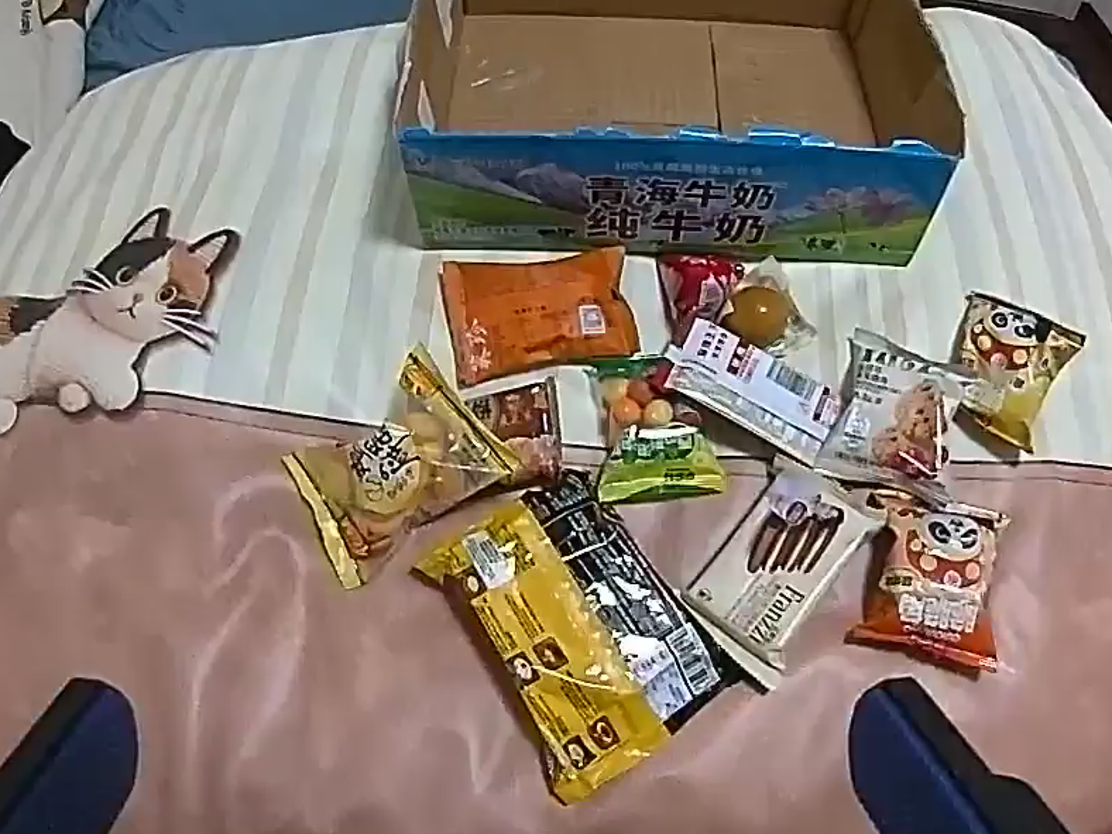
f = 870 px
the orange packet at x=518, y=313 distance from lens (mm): 495
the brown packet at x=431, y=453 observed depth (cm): 46.8
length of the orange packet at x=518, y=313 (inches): 4.0
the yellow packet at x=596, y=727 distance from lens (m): 0.406
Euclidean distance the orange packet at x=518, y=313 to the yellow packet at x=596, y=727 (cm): 23.3
